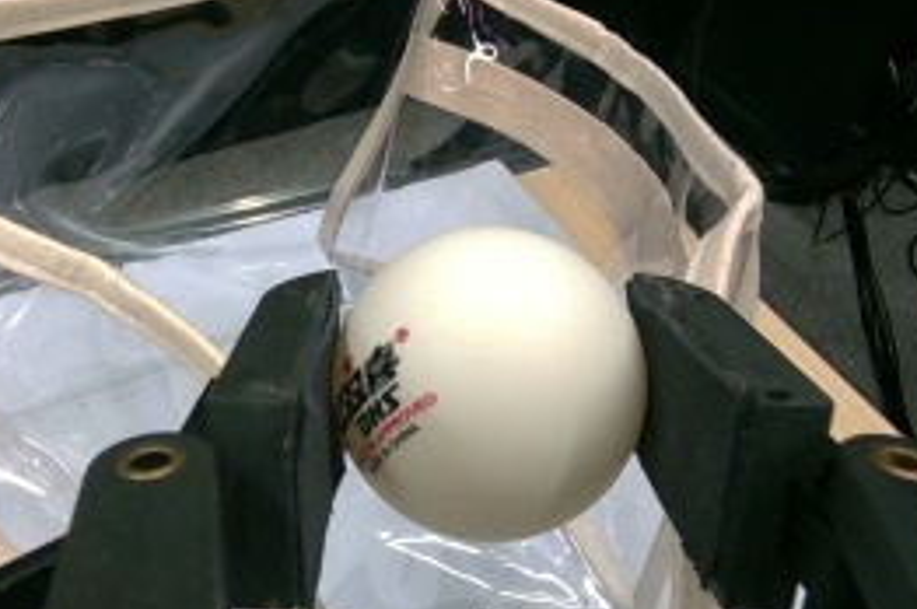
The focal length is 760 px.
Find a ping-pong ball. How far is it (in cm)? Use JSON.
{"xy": [488, 348], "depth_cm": 8.5}
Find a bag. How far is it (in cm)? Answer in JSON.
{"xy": [33, 176], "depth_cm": 25.1}
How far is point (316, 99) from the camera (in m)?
0.303
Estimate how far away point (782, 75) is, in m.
1.408
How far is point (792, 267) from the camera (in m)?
1.388
